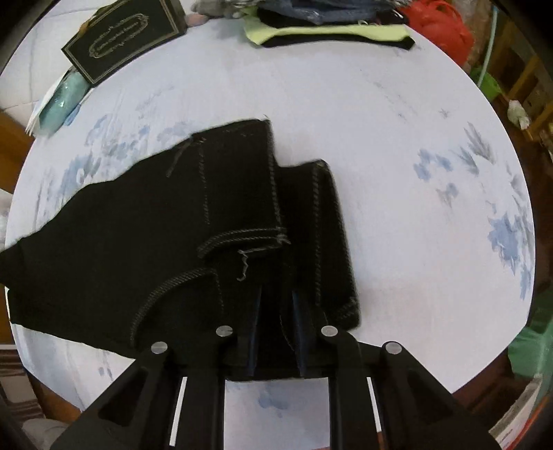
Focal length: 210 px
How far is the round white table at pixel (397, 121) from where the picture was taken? Its depth is about 0.166 metres.
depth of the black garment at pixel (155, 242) About 0.140 metres from the camera.
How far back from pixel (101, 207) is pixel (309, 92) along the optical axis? About 0.026 metres.
